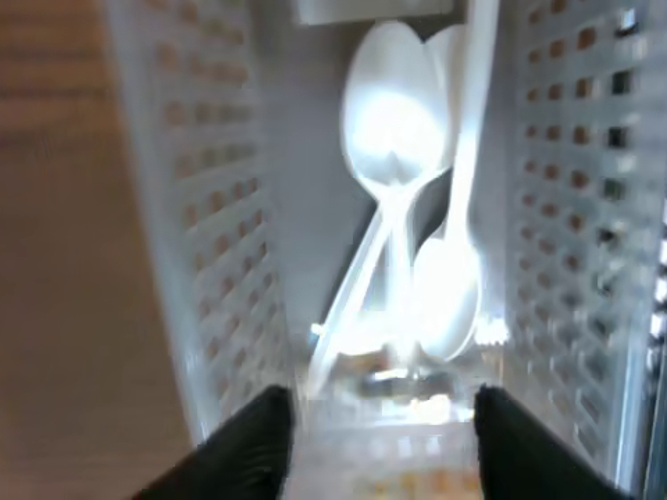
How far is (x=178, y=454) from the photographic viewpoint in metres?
0.245

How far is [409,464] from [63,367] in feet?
0.589

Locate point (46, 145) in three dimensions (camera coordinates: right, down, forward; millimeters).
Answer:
(-121, -45, 203)

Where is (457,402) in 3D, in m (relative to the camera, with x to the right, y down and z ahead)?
(0.063, 0.076, 0.221)

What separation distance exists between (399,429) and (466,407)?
0.036 meters

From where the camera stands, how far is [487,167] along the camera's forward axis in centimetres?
18.6

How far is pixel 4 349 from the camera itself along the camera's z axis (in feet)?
0.768

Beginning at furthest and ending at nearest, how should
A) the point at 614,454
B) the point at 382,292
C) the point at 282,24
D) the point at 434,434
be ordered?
the point at 434,434, the point at 382,292, the point at 282,24, the point at 614,454

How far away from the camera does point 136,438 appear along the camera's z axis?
0.800 feet

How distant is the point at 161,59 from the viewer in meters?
0.188

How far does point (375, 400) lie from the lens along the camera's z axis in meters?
0.225

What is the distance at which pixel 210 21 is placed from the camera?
18.2 centimetres

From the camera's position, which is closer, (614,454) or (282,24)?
(614,454)

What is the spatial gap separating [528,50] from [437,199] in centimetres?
6.7

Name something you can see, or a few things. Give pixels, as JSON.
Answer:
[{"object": "spoons", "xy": [409, 179]}]

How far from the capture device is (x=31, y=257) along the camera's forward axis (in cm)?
21.9

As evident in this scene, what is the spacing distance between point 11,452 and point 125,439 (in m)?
0.061

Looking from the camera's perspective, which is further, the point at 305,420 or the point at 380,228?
the point at 305,420
